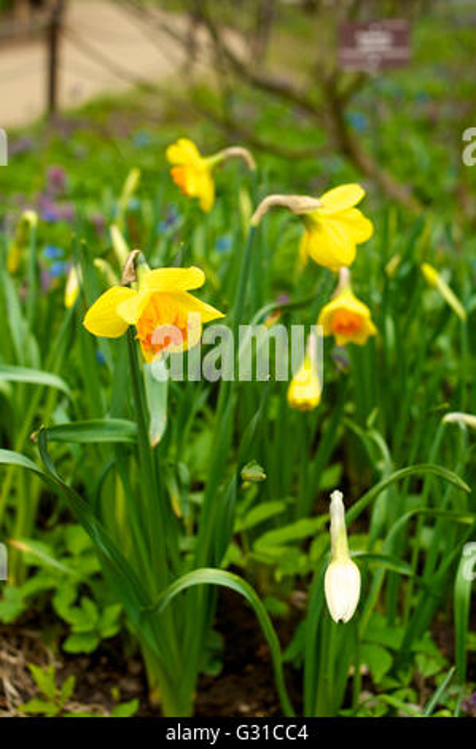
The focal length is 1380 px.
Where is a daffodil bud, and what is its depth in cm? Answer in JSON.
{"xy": [341, 568], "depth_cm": 98.9}
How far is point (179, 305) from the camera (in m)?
1.015
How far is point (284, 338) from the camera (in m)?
1.346
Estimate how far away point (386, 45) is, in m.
2.417
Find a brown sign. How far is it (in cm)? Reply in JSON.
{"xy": [374, 45], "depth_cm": 241.1}
